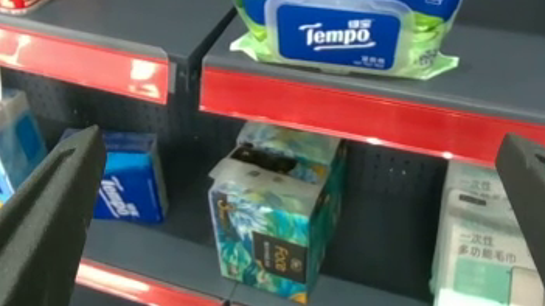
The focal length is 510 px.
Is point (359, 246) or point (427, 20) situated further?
point (359, 246)

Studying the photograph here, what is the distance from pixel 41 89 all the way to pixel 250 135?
482mm

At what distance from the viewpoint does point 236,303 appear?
0.669 meters

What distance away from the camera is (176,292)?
0.684m

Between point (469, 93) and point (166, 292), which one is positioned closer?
point (469, 93)

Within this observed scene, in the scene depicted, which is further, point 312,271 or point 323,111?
point 312,271

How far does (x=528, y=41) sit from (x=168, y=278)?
0.520 meters

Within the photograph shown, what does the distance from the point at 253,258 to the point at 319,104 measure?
0.292 meters

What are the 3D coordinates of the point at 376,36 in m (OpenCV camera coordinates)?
(0.078, -0.087, 0.385)

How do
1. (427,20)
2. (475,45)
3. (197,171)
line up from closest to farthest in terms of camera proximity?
(427,20)
(475,45)
(197,171)

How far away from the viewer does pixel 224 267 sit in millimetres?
682

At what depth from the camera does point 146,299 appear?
697mm

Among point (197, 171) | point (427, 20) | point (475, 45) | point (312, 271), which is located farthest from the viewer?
point (197, 171)

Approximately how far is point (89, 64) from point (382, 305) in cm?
47.6

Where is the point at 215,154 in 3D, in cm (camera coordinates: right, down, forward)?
(-9.7, 0.4, 87.9)

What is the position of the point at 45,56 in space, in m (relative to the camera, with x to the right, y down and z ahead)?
(-0.211, -0.089, 0.477)

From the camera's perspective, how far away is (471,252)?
642 mm

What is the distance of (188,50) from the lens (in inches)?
17.28

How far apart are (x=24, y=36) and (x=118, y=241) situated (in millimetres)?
360

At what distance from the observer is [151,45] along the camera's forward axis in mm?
442

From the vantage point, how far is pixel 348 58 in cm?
40.5

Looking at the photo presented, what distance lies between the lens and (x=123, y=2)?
1.674 feet

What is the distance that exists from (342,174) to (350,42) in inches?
13.79
